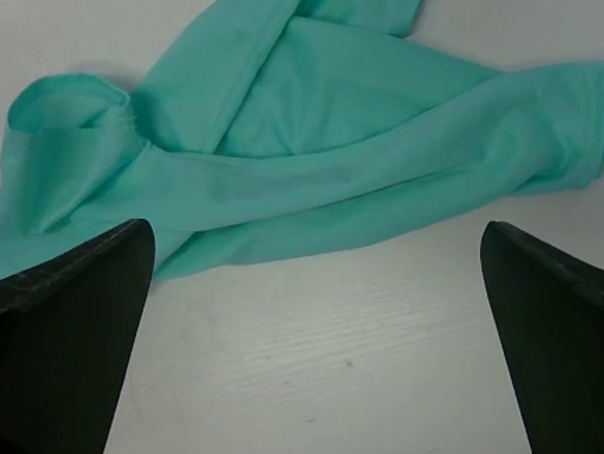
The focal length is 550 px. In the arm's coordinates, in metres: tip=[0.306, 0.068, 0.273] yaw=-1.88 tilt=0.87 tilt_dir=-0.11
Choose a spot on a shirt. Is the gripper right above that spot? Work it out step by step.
Shirt: pixel (292, 130)
Spot straight below the gripper: (388, 175)
Gap right in the picture ≈ -0.076 m
Gap up in the picture ≈ 0.031 m
Picture right, in the arm's axes = (cos(yaw), sin(yaw)) = (cos(-1.88), sin(-1.88)) = (-0.304, -0.953)
Picture up, in the arm's axes = (-sin(yaw), cos(yaw)) = (0.953, -0.304)
Move = gap right * picture right + gap up * picture up = -0.076 * (-0.304, -0.953) + 0.031 * (0.953, -0.304) = (0.053, 0.063) m
Goal = tip + move = (0.306, 0.068) + (0.053, 0.063) = (0.359, 0.131) m
Length of the move = sqrt(0.053^2 + 0.063^2) = 0.082 m
Lined up (within 0.02 m)? 0.082 >= 0.02, so no
